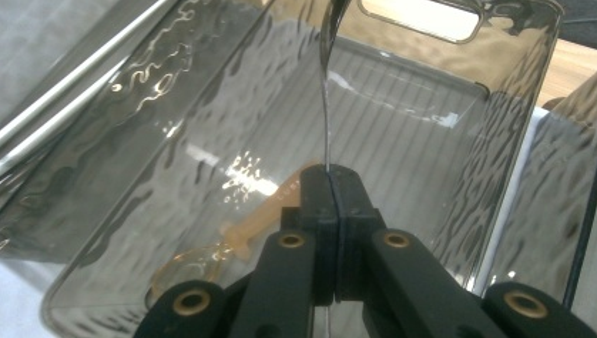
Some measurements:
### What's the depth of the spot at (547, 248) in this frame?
Relative to the camera, the spot at (547, 248) sits at a depth of 0.14 m.

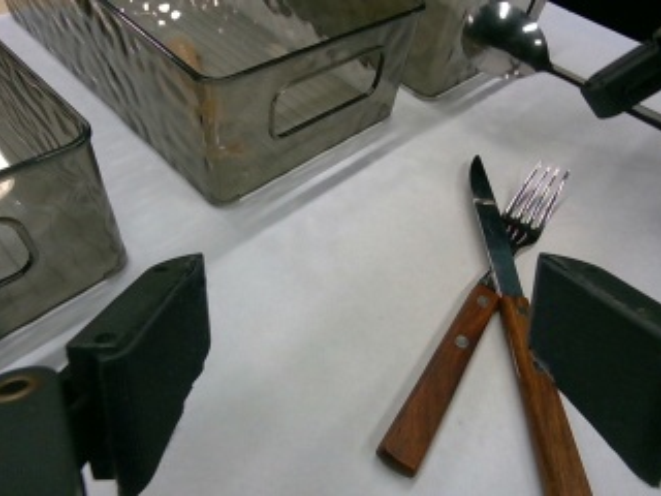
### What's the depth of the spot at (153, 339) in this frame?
Relative to the camera, the spot at (153, 339) sits at a depth of 0.07 m.

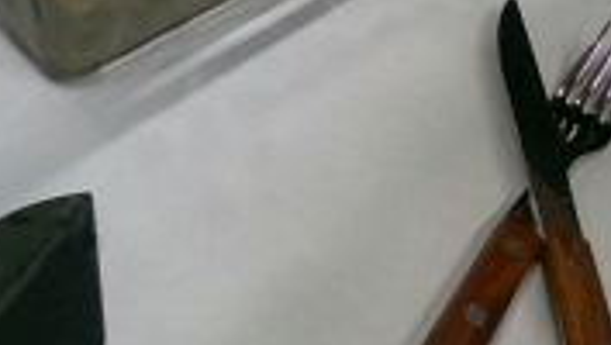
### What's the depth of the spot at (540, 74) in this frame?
Relative to the camera, the spot at (540, 74) sits at a depth of 0.26 m.

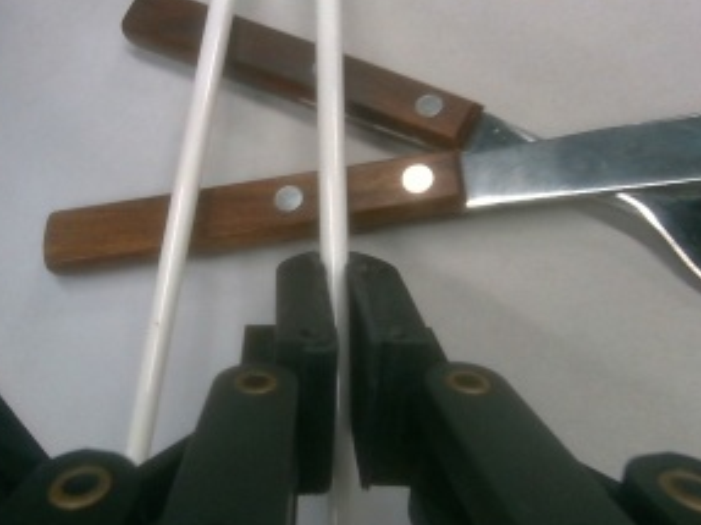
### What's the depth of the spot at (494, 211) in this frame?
Relative to the camera, the spot at (494, 211) sits at a depth of 0.12 m.

